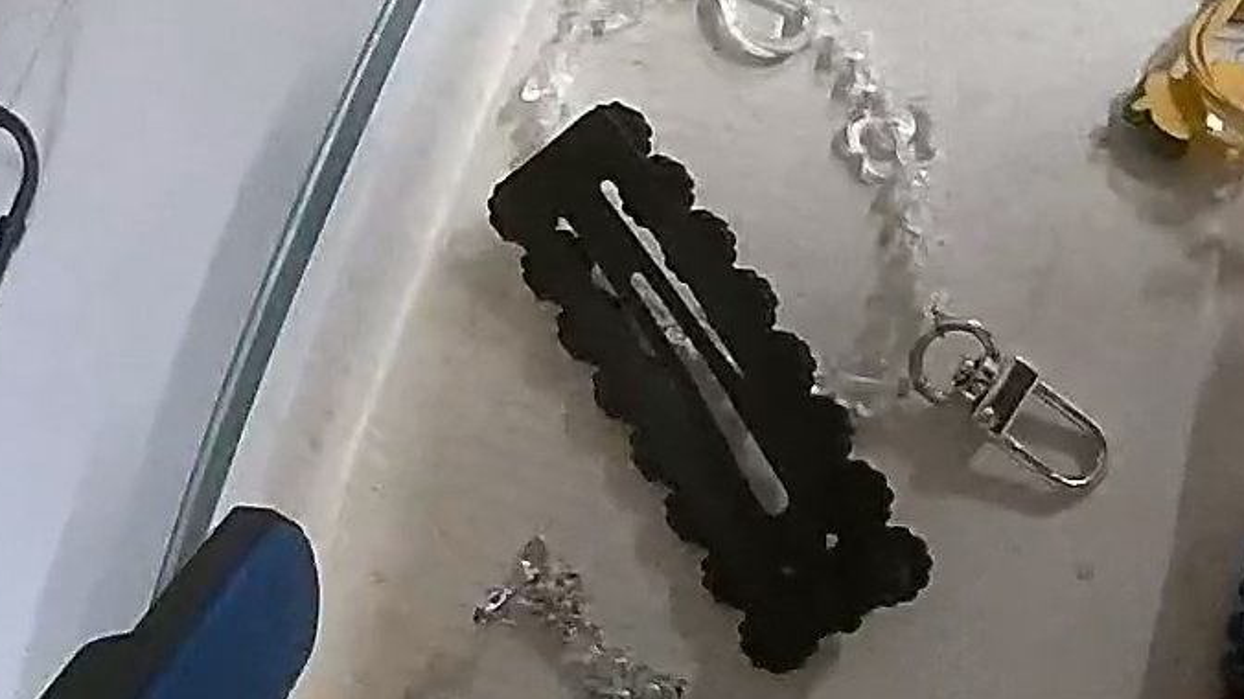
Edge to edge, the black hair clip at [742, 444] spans 26 mm.
